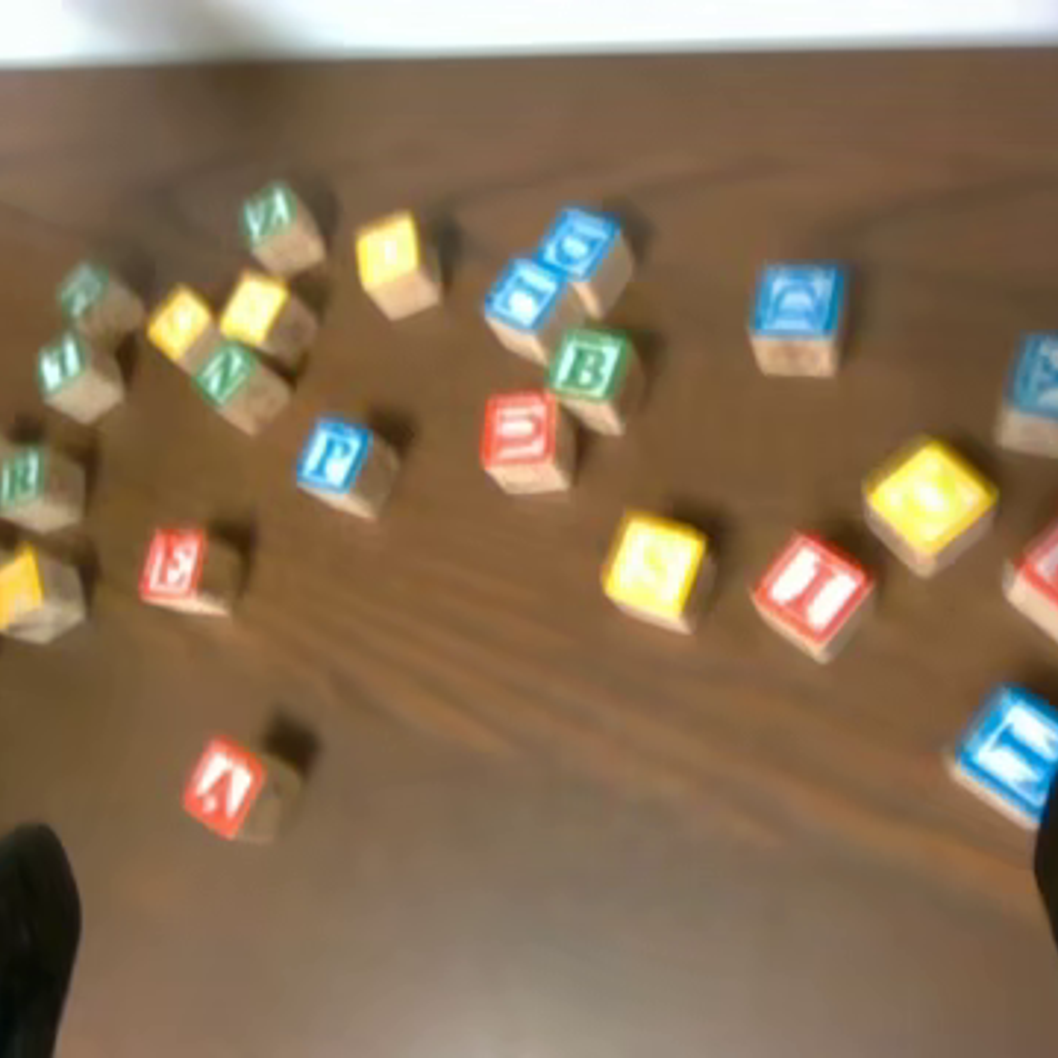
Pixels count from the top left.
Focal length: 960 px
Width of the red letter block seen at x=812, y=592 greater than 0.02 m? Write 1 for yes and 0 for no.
1
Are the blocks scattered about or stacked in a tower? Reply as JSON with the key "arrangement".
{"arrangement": "scattered"}
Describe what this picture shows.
Wooden letter blocks with red, blue, green and yellow faces are scattered over a dark brown wooden surface, with black gripper tips at the lower edges.
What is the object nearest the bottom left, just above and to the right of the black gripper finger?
A red letter block
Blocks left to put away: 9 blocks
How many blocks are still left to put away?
There are 9 blocks left to put away.
